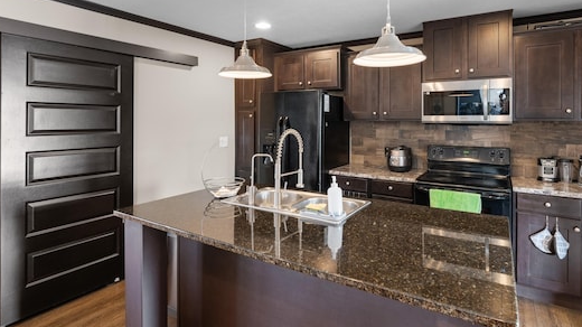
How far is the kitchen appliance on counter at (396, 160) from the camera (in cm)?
352.9
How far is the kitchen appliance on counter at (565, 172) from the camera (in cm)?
287.7
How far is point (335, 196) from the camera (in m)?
1.715
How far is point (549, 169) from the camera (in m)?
2.893
